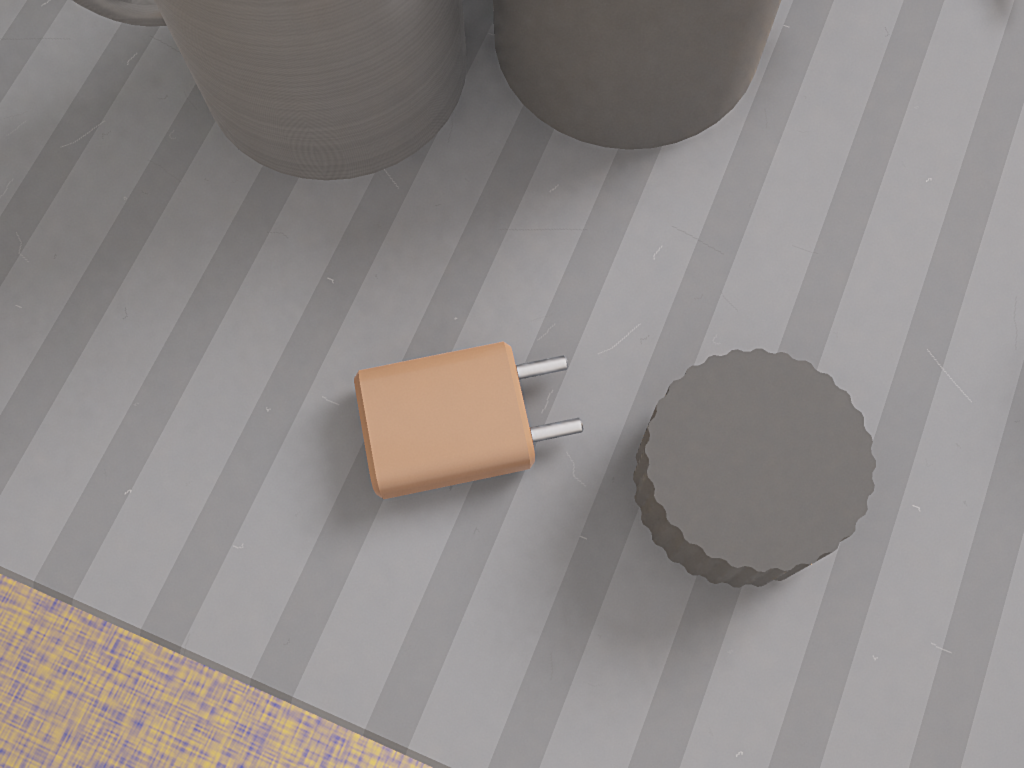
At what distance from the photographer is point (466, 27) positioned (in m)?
0.345

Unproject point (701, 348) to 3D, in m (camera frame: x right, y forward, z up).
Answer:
(0.056, 0.310, 0.010)

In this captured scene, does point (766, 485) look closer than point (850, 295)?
Yes

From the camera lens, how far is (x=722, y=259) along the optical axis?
319 millimetres

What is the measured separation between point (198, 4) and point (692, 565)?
0.620ft

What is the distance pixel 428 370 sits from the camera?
29.2 cm

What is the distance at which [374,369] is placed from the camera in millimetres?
294

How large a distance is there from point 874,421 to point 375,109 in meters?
0.169

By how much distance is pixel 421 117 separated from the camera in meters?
0.317

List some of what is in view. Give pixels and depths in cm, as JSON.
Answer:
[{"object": "charger", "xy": [451, 418], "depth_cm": 28.7}]

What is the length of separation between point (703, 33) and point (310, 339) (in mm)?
141

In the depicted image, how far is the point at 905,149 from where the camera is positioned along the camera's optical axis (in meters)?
0.330

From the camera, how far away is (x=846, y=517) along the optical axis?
0.262 metres

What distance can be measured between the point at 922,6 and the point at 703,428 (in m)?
0.178

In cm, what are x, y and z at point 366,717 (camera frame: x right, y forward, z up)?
(-3.9, 27.8, -8.8)

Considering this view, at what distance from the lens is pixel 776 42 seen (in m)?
0.343

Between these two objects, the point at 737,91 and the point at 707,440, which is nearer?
the point at 707,440
